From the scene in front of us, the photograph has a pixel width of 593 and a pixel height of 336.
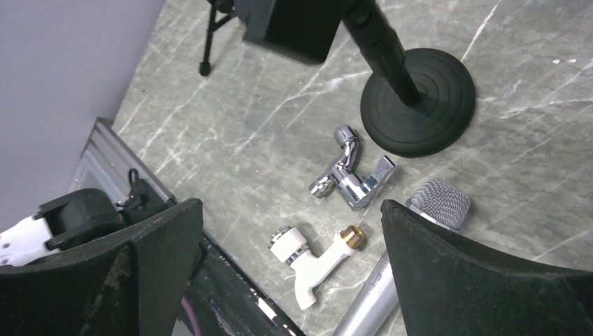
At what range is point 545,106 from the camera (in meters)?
0.258

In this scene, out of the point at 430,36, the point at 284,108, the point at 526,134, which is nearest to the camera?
the point at 526,134

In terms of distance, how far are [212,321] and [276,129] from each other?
0.887ft

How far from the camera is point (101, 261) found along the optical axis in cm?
7.5

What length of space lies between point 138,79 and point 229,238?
36.1cm

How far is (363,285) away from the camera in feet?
0.955

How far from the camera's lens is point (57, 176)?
1.986ft

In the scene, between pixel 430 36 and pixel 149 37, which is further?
pixel 149 37

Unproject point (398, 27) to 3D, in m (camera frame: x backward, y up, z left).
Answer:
(-0.327, 0.151, -0.105)

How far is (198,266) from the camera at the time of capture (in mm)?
432

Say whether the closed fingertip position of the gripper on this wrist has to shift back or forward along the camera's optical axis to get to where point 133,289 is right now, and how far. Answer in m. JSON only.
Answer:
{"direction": "back", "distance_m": 0.060}

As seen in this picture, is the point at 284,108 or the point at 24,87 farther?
the point at 24,87

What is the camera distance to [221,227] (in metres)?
0.422

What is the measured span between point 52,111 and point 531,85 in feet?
2.329

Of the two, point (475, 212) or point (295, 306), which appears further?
point (295, 306)

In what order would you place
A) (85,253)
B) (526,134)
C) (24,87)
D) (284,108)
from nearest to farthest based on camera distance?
(85,253)
(526,134)
(284,108)
(24,87)

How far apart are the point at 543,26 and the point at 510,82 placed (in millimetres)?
53

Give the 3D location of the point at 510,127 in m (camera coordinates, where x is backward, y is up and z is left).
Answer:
(-0.268, 0.035, -0.186)

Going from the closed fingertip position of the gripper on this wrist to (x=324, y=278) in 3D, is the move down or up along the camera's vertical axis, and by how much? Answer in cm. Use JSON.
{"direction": "down", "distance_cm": 10.1}

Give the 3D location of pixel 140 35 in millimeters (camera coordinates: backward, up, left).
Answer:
(-578, 252, 310)

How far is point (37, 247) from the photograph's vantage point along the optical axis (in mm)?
320

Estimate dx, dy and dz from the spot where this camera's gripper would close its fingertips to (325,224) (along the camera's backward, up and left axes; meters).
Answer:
(-0.197, -0.047, -0.032)

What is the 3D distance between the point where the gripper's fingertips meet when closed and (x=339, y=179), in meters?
0.175

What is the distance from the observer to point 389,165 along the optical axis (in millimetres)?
282

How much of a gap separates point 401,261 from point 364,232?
0.210 metres

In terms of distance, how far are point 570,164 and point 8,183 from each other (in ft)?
2.686

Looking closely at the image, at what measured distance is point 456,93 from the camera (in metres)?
0.278
